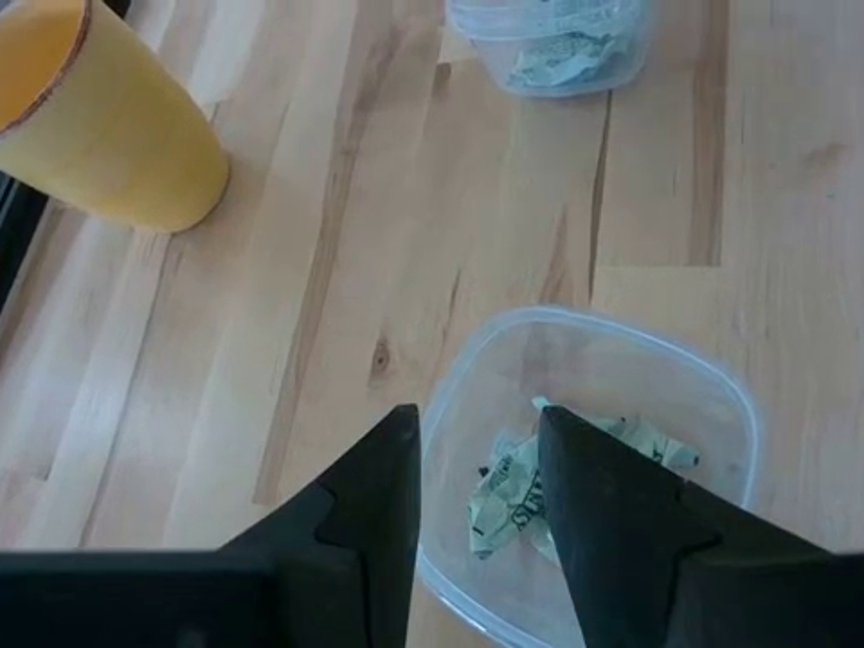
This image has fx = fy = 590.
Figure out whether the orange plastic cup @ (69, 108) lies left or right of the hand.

left

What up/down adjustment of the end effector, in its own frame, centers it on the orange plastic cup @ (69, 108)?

6.0 cm up

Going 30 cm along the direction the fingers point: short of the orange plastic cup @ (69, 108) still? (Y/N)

N

